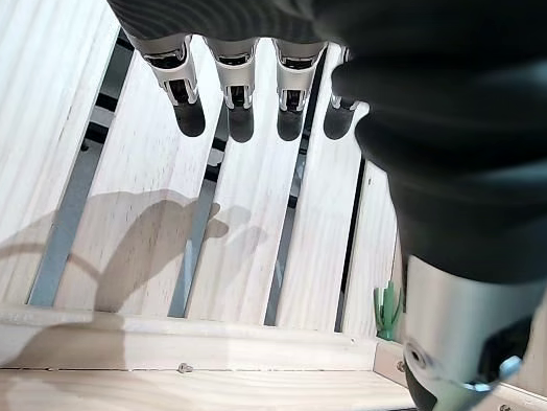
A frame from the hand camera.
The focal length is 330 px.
Give the depth of the spot at pixel (328, 221) relative to the camera.

27 centimetres

How far off is the spot at pixel (328, 221) from the spot at pixel (302, 286)?

6 centimetres

What's the depth of the spot at pixel (25, 159) in this frame?

16 centimetres

Is it more than 25 centimetres from the camera to the spot at pixel (87, 151)? Reply YES or NO.

NO

Order the spot at pixel (92, 362) and the spot at pixel (302, 286) by distance to the camera: which is closest?

The spot at pixel (92, 362)

How far into the scene is the spot at pixel (143, 198), counting from the camera?

19 centimetres

Has the spot at pixel (208, 366) got more than 30 centimetres of space between it and the camera? Reply YES or NO.

NO

How far are the spot at pixel (143, 198) and the spot at pixel (92, 362) from each other?

9 centimetres

